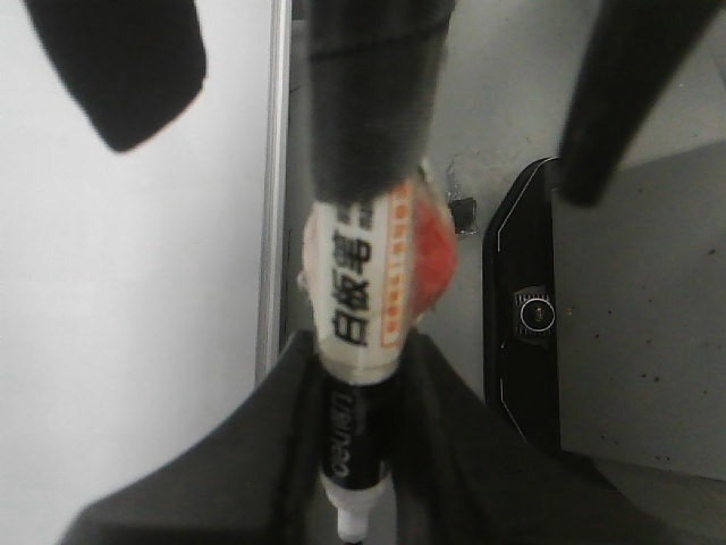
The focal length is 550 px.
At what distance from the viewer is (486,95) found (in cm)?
112.4

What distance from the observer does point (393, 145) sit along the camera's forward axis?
8.0 cm

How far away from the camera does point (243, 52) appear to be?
38.0 centimetres

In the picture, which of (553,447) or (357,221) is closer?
(357,221)

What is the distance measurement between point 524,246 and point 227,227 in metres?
0.658

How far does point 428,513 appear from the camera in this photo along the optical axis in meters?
0.079

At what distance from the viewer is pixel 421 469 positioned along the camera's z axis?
3.42 inches

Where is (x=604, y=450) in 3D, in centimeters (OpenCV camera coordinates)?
(28.4, 24.0, 66.3)

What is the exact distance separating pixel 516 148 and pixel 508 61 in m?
0.183

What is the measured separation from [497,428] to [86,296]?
0.272 meters

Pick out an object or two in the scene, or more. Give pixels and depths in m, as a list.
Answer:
- marker (363, 308): 0.095 m
- metal edge strip (273, 227): 0.396 m

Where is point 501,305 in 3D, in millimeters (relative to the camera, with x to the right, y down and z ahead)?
(232, 99, 937)

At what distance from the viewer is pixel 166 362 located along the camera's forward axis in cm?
33.1

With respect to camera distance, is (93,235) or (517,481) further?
(93,235)

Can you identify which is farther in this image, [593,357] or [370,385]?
[593,357]

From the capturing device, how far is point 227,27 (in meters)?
0.371

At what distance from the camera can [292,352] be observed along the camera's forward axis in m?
0.111

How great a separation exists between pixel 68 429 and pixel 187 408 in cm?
6.9
